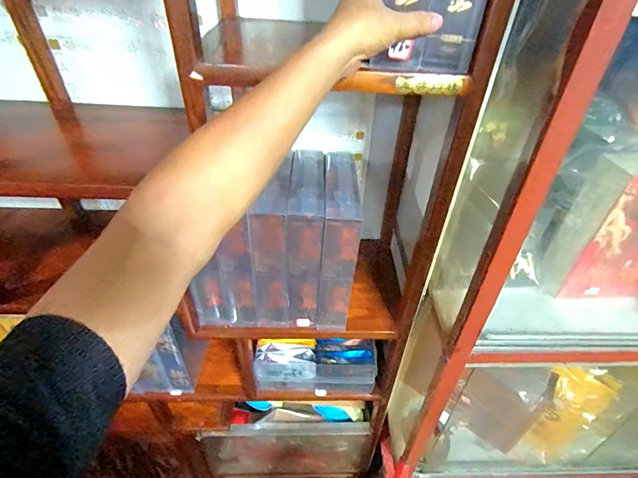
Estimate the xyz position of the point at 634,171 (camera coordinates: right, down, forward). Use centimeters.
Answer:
(43.6, -9.3, 47.3)

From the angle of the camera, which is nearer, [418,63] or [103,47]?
[418,63]

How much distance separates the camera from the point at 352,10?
0.345 meters

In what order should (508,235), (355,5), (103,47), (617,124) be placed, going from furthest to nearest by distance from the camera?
(103,47), (617,124), (508,235), (355,5)

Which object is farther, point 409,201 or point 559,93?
point 409,201

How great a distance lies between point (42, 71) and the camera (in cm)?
67.0

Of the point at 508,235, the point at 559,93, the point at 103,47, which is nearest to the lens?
the point at 559,93

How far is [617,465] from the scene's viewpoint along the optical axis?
870 mm

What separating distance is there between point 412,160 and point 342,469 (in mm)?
1028

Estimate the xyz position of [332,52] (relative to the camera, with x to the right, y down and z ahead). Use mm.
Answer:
(14, -172, 332)

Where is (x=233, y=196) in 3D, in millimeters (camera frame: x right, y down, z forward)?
(-73, -36, 315)

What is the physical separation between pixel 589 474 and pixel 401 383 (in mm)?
576

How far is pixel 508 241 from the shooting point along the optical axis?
0.391 metres

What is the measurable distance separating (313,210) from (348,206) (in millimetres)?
55

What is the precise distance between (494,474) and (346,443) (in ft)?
1.348

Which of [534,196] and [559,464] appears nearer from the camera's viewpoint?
[534,196]

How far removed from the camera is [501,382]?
78.5cm

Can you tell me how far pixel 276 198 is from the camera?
568 millimetres

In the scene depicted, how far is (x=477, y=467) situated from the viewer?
0.865 metres

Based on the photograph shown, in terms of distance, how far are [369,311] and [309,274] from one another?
0.627 ft

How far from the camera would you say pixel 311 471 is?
1177 millimetres

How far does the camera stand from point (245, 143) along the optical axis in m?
0.312

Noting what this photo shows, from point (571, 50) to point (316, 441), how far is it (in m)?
1.126
